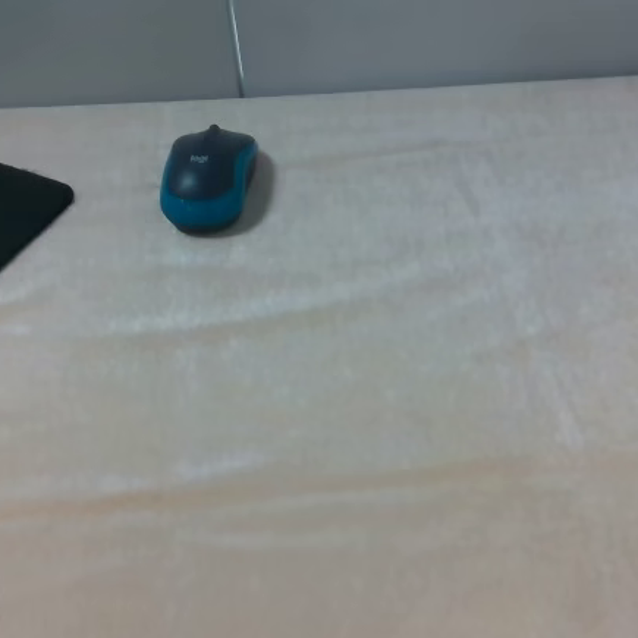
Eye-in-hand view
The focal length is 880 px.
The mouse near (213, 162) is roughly 0.05 m across.
